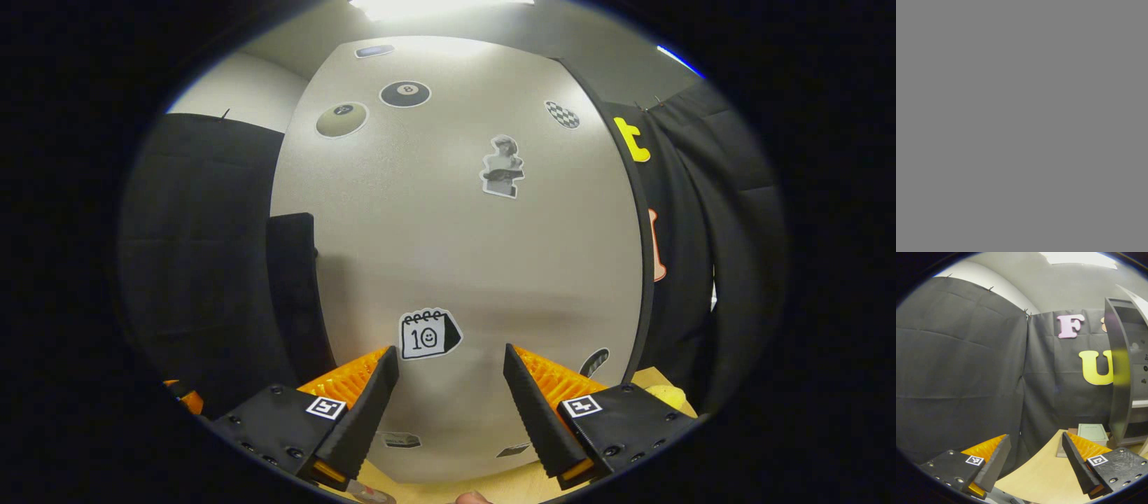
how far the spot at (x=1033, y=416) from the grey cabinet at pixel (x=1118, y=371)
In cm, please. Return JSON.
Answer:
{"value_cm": 82.4}
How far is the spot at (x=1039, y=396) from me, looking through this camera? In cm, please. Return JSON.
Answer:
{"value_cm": 98.5}
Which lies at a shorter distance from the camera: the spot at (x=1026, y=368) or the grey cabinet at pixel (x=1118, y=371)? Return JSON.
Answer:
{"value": "grey cabinet at pixel (x=1118, y=371)"}
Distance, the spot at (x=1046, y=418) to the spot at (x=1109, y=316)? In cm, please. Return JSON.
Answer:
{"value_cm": 106.1}
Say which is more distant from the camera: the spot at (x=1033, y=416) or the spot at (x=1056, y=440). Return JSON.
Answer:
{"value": "spot at (x=1033, y=416)"}
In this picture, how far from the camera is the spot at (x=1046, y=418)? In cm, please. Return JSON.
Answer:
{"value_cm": 95.9}
